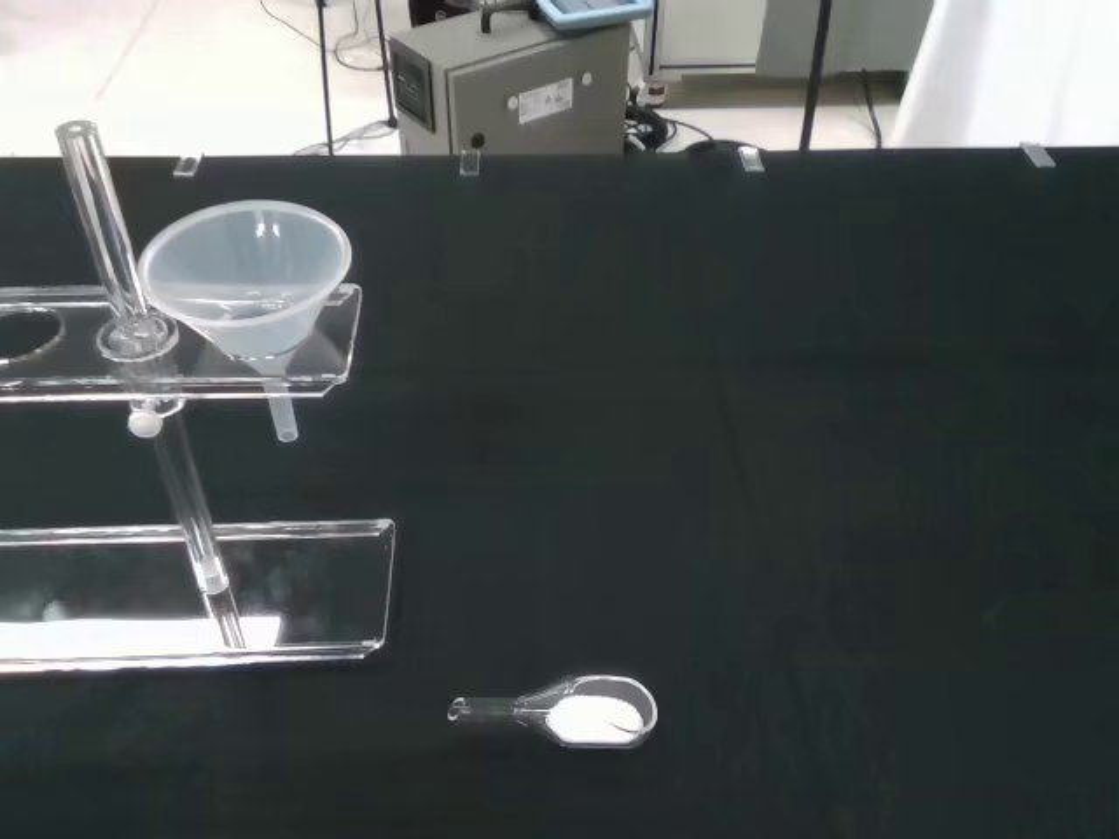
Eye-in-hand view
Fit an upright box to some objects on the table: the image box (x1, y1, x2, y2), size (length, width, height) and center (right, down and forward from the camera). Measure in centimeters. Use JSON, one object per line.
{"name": "clear scoop", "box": [448, 675, 657, 748], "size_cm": [10.5, 3.1, 1.6], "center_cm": [-0.4, 15.1, 54.9]}

